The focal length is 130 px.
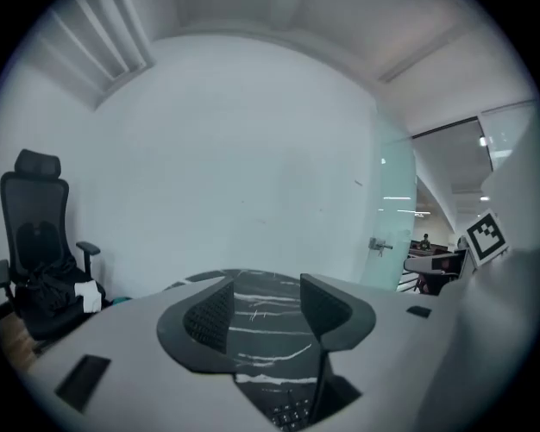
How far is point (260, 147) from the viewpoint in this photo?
0.700 m

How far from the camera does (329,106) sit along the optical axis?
0.789 meters

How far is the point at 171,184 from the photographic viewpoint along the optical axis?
60.6cm

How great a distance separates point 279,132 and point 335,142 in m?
0.426

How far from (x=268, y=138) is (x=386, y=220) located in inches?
45.91

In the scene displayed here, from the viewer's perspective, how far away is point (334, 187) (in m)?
0.811

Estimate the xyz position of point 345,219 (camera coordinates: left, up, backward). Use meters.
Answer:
(-0.524, -0.025, -0.838)

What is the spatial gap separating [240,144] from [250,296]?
2.492ft

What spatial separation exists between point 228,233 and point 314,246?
52.6cm

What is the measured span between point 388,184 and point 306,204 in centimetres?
87.6

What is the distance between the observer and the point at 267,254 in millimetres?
731

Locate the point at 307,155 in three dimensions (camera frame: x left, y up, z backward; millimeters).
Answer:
(-237, 380, -763)

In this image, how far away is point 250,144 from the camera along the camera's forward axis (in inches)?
27.04

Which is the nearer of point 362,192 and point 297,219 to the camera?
point 297,219

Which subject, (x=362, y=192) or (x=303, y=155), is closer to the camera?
(x=303, y=155)

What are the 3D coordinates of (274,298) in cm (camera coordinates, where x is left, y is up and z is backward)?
(-2.0, -34.1, -48.7)

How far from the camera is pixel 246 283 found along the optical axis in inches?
22.03

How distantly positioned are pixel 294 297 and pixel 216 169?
0.742 m

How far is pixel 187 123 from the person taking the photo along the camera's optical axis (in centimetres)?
60.1

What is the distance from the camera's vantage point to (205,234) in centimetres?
65.7

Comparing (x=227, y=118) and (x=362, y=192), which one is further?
(x=362, y=192)
